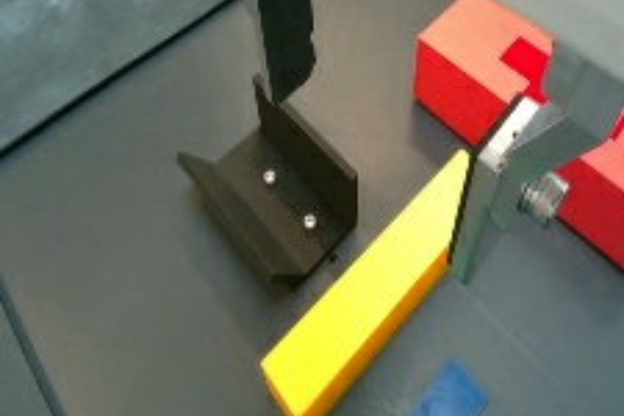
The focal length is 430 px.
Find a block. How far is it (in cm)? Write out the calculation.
Location: (325, 350)
Edges: (351, 268), (409, 316)
Span in pixels = √((409 − 351)² + (316 − 268)²) = 75 px
Physical span ≈ 5.2 cm
Distance = focal length × physical span ÷ span in pixels = 430 × 5.2 ÷ 75 = 29.8 cm
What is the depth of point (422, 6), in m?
0.484
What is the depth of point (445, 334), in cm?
31.7
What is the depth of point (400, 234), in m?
0.309
